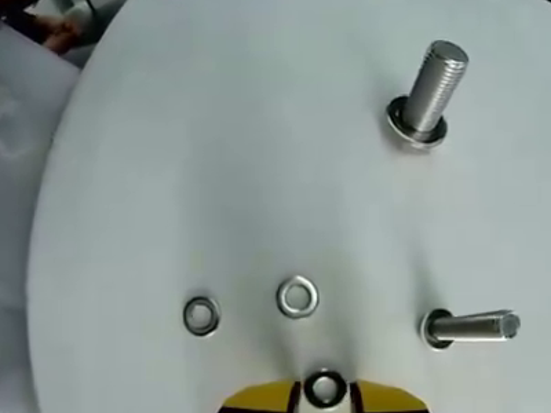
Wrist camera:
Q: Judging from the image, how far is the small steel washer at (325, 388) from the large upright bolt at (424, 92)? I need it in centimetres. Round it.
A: approx. 14 cm
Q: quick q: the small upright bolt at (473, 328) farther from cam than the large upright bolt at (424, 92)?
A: no
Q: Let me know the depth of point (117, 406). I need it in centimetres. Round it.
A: approx. 11 cm
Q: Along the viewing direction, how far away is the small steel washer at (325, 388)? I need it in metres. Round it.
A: approx. 0.11 m
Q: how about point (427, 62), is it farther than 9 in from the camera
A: no
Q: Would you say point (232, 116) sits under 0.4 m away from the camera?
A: yes
